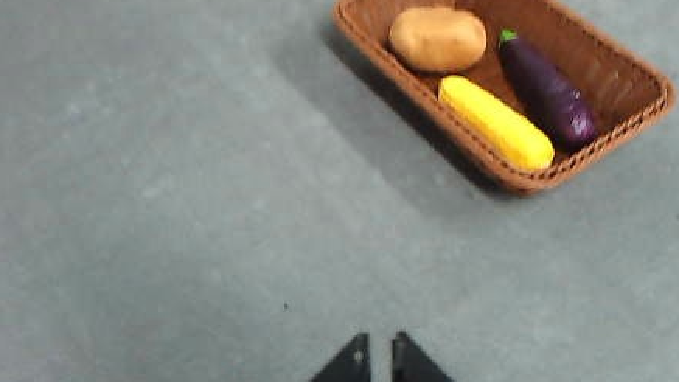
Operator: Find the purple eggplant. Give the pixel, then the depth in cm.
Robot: column 547, row 92, 65 cm
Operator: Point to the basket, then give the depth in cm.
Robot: column 598, row 146, 58 cm
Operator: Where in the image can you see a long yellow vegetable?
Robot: column 493, row 120
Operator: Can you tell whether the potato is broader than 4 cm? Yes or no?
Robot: Yes
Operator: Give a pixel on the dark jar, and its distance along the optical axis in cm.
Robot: No dark jar in view, so I can't say.
